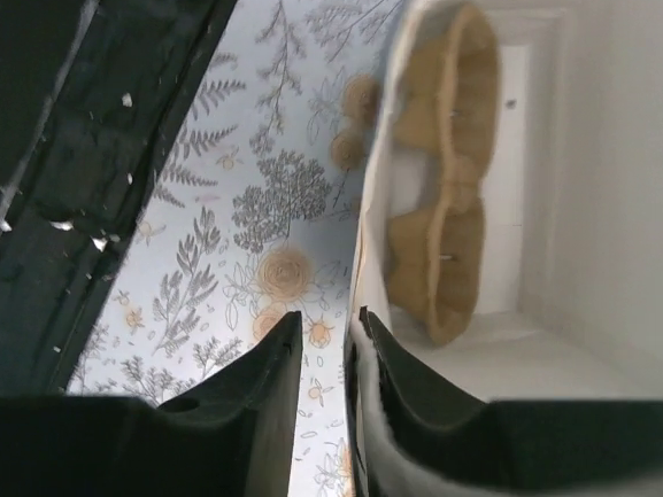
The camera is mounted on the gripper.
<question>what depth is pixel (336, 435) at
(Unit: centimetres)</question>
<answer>36.3 centimetres</answer>
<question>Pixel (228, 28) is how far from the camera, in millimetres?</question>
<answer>318 millimetres</answer>
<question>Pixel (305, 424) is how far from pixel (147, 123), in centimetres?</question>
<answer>25.3 centimetres</answer>
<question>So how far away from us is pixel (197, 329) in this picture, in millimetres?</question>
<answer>327 millimetres</answer>
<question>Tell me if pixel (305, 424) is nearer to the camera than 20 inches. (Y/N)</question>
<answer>Y</answer>
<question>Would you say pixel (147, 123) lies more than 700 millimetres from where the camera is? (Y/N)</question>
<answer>N</answer>
